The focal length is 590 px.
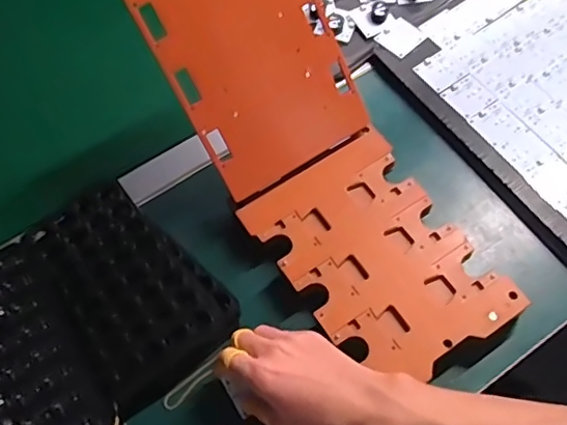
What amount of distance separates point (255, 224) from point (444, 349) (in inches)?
8.24

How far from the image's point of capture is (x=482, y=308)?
1.681 ft

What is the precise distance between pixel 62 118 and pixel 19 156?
9.7 cm

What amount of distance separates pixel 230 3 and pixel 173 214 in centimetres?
22.0

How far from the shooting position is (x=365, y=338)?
0.512 m

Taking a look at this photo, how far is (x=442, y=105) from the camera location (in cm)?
63.7

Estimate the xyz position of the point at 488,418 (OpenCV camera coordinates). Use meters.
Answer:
(0.147, 0.148, 0.414)

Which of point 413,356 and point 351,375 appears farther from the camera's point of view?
point 413,356

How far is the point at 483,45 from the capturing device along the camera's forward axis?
2.150 feet

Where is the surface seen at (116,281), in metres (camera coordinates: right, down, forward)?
(-0.153, 0.063, 0.550)

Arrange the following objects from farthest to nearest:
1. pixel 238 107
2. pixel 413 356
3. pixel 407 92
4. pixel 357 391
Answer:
pixel 407 92 > pixel 238 107 > pixel 413 356 > pixel 357 391

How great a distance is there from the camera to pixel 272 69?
55.2 cm

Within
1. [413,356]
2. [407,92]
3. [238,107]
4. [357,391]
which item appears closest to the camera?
[357,391]

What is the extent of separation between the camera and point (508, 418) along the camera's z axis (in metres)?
0.413

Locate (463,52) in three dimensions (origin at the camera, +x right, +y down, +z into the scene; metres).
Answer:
(0.204, -0.181, 0.655)

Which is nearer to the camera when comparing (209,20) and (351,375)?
(351,375)

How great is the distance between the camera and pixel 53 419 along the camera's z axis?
0.473 metres

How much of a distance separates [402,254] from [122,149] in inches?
28.16

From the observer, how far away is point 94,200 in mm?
589

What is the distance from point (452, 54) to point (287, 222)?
280 millimetres

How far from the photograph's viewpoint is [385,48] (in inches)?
26.48

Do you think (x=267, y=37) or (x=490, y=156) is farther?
(x=490, y=156)

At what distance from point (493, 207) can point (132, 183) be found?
389 millimetres
